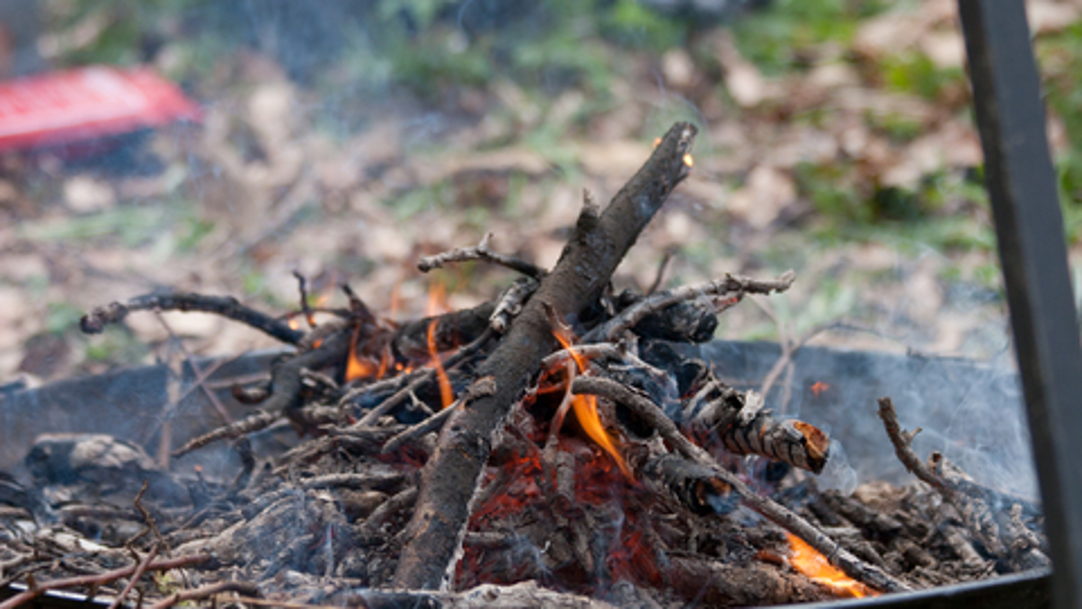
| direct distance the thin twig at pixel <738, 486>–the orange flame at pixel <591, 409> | 13.6 centimeters |
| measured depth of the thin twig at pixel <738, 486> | 71.6 centimeters |
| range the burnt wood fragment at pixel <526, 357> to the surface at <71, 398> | 55.4 centimeters |
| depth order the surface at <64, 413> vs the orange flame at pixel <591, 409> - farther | the surface at <64, 413> |
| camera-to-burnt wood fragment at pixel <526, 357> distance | 82.5 centimeters |
